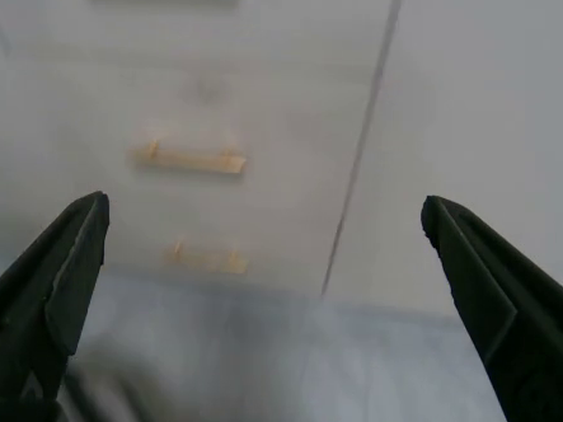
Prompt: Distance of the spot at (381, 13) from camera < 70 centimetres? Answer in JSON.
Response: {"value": true}

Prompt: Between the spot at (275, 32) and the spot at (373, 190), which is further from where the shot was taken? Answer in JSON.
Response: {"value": "spot at (373, 190)"}

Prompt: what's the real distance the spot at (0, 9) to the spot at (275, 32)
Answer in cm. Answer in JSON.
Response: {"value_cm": 25.3}

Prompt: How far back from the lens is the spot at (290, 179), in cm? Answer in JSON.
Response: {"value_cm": 49.0}

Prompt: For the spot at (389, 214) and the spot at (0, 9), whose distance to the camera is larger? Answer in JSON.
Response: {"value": "spot at (389, 214)"}

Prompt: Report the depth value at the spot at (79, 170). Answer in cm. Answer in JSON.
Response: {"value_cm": 52.3}

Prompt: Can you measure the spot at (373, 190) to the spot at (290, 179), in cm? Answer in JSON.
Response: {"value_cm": 9.5}

